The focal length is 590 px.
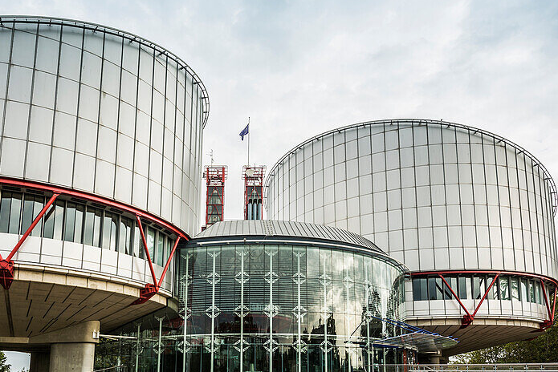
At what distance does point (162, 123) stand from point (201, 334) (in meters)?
14.1

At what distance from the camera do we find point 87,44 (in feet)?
115

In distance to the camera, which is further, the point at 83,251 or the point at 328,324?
the point at 328,324

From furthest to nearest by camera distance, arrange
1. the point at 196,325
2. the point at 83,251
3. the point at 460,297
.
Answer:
the point at 460,297 > the point at 196,325 > the point at 83,251

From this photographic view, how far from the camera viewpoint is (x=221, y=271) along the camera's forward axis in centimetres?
3965

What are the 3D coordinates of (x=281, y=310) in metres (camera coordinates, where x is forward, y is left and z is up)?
(38.51, -0.12, -8.03)

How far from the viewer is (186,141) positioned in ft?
140

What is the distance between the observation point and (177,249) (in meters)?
40.8

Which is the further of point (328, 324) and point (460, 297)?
point (460, 297)

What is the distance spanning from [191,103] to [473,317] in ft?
108

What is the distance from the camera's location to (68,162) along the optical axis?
31973 mm

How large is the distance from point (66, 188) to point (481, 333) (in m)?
44.7

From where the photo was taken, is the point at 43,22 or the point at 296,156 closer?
the point at 43,22

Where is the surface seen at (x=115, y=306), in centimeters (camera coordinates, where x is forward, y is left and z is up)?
(3621, 1016, -751)

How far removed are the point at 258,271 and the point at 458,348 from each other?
40.2m

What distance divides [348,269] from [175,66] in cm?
1852

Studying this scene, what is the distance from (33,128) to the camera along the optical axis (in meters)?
31.2

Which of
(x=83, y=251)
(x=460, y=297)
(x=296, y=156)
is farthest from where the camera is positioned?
(x=296, y=156)

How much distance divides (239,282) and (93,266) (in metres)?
10.4

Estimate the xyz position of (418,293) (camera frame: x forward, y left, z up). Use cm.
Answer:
(5874, -1331, -1029)

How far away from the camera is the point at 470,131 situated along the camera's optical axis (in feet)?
204

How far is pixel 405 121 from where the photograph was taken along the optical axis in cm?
6330

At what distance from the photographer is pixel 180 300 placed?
131 ft
